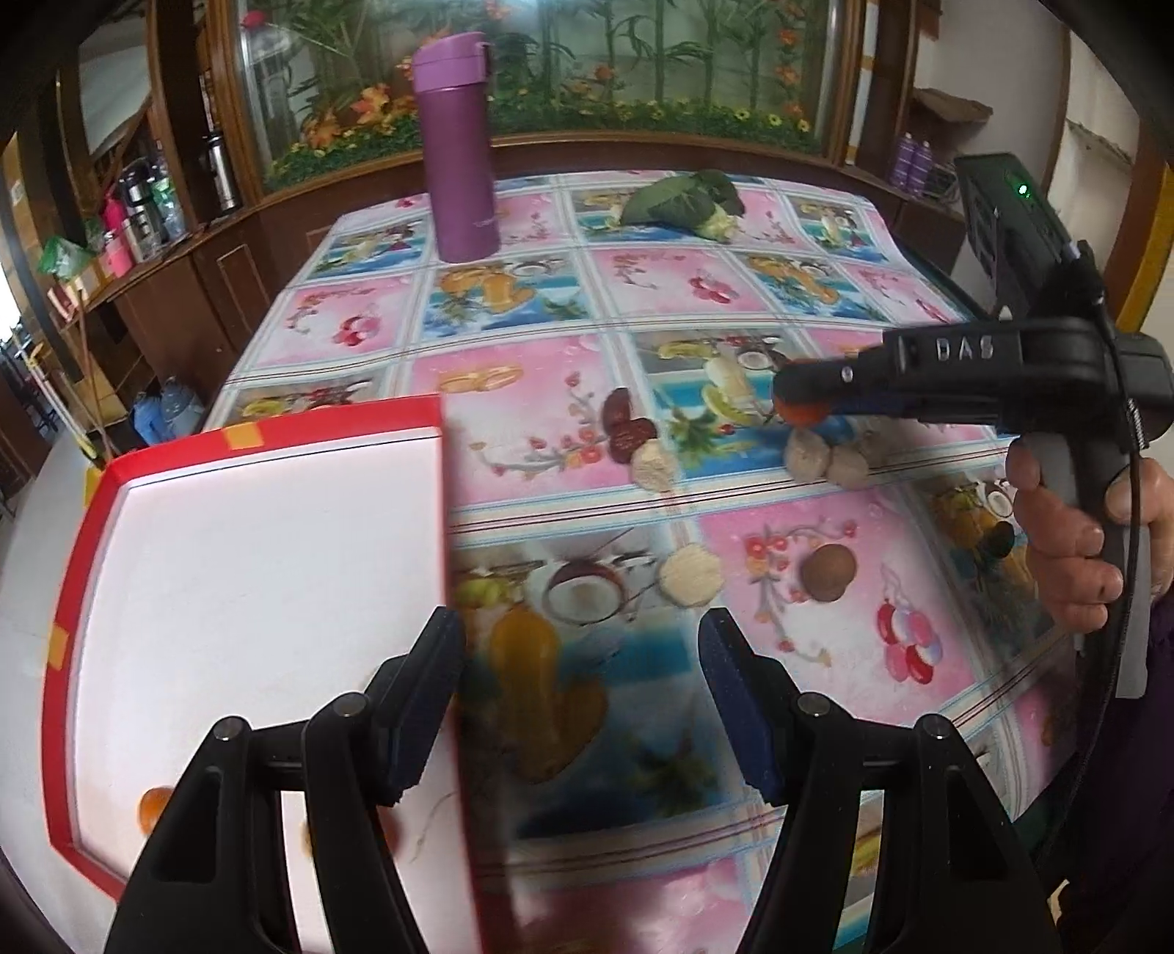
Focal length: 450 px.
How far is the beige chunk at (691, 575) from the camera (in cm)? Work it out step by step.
Physical size ≈ 2.7 cm
Edges: (670, 554), (713, 598)
Size in the image = √((713 - 670)² + (598 - 554)²) = 62 px
Depth = focal length · physical size / size in the image = 450 · 2.7 / 62 = 19.6 cm
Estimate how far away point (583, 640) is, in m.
0.175
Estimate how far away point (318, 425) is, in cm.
21.2
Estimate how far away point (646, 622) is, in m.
0.180
